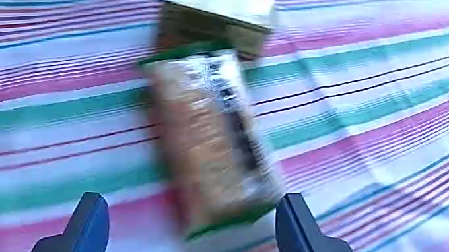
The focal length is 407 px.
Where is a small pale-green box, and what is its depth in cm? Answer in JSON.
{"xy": [217, 16], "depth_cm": 23.7}
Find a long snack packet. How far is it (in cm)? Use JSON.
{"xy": [211, 135], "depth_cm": 19.5}
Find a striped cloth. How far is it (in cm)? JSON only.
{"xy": [432, 43], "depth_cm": 32.1}
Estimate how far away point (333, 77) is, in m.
0.269
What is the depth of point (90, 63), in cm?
23.2
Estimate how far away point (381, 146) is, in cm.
24.2
